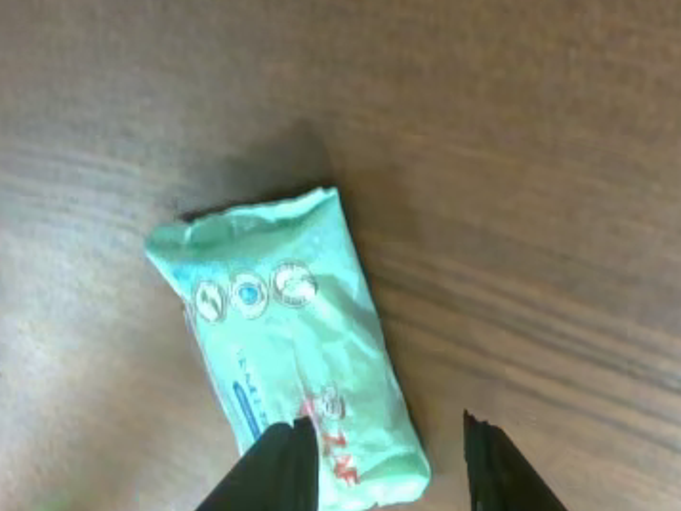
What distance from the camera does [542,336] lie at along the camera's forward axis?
179 millimetres

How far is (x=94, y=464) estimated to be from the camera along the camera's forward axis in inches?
12.62

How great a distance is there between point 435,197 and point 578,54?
0.054 metres

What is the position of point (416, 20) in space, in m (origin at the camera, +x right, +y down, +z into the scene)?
(0.020, -0.061, 0.158)

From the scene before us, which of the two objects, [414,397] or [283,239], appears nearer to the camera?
[283,239]

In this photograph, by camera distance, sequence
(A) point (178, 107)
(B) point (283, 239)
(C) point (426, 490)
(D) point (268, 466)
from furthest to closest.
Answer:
(C) point (426, 490), (A) point (178, 107), (B) point (283, 239), (D) point (268, 466)

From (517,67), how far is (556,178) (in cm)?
3.0

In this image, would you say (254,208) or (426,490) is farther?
(426,490)

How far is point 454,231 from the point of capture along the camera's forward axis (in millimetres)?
178

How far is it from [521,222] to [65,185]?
0.572ft

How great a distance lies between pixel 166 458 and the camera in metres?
0.290

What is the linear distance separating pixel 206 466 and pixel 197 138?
0.151 meters

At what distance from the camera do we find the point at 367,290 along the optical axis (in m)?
0.191

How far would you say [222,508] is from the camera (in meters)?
0.069

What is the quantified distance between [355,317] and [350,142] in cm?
5.2

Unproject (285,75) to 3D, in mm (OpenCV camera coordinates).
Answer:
(-16, -53, 182)

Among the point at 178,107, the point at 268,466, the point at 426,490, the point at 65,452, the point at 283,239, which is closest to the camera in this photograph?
the point at 268,466

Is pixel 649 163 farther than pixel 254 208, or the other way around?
pixel 254 208

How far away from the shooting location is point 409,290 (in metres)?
0.194

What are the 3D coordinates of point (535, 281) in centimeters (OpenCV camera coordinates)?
(5.6, 0.7, 17.3)

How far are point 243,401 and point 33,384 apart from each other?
0.167 meters

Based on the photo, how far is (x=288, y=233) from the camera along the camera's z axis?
0.180m

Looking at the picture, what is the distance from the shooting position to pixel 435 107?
0.165 metres
